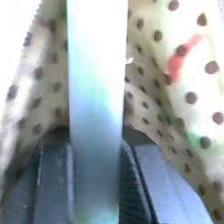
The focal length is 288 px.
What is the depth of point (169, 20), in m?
0.078
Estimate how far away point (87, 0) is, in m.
0.070
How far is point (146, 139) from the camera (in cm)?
7.9
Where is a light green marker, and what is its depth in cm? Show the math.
Location: (96, 81)
Edge pixels: (69, 116), (123, 116)
Span in pixels = 123 − 69 = 54 px
Real span ≈ 1.5 cm
Depth = focal length × real span ÷ span in pixels = 288 × 1.5 ÷ 54 = 8.0 cm
